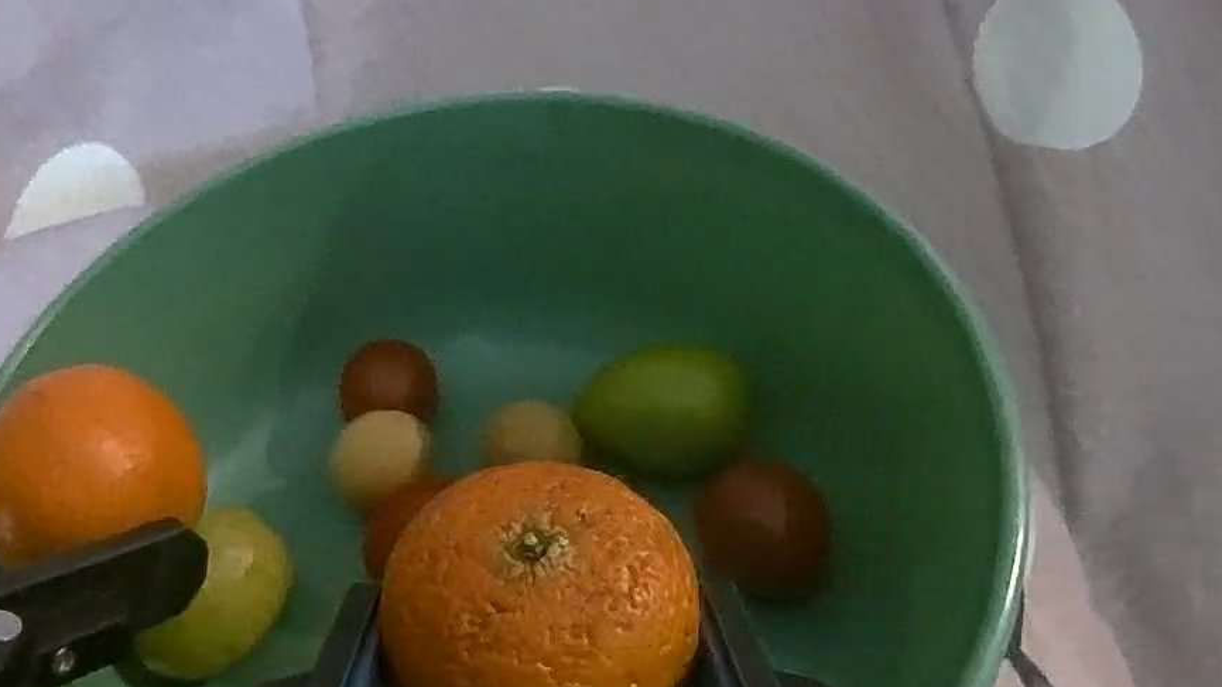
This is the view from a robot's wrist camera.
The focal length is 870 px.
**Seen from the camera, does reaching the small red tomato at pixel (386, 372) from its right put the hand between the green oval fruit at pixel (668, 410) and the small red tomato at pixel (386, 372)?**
yes

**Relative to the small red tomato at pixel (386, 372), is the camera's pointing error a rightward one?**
yes

